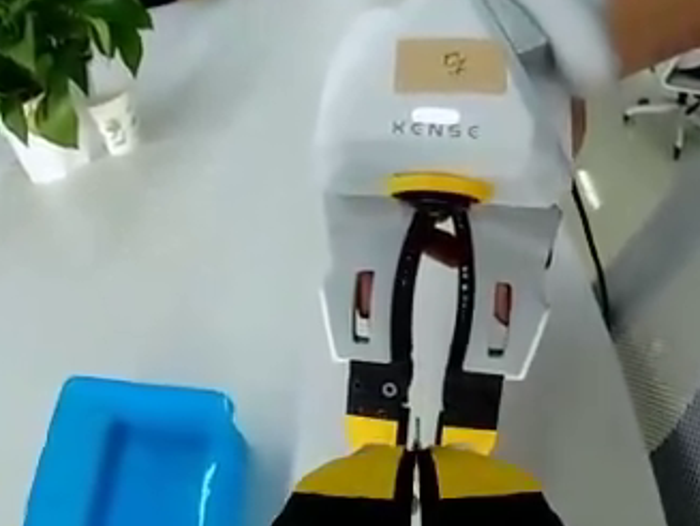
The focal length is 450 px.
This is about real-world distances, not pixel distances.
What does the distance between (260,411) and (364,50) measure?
0.238m

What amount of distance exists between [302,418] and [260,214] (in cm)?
21.3

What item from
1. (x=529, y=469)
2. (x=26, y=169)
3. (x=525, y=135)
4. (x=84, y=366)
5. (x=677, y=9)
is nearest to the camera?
(x=525, y=135)

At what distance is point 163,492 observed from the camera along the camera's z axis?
0.779 ft

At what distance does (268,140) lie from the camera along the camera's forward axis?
1.712ft

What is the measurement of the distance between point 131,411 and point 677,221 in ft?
1.264

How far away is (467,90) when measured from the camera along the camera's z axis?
9.2 cm

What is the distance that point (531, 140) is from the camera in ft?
0.299

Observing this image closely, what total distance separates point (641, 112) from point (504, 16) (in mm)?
2378

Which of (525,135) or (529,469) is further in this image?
(529,469)

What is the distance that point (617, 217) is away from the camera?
1437 mm

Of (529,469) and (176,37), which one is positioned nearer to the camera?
(529,469)

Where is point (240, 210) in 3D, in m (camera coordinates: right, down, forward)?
(-0.106, -0.050, 0.428)

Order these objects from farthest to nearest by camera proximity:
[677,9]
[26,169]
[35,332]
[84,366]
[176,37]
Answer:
[176,37] → [26,169] → [35,332] → [84,366] → [677,9]

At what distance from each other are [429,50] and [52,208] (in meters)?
0.554

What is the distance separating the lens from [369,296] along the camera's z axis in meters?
0.165

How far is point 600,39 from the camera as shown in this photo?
3.41 inches

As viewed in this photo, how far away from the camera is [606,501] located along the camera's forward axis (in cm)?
20.3

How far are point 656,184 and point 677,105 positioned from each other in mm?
601

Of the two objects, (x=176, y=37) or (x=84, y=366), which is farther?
(x=176, y=37)

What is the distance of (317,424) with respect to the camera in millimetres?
268

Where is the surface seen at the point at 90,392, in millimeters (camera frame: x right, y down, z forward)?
(-167, 82, 245)

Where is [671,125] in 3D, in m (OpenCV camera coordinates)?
(1.695, -0.738, 1.886)
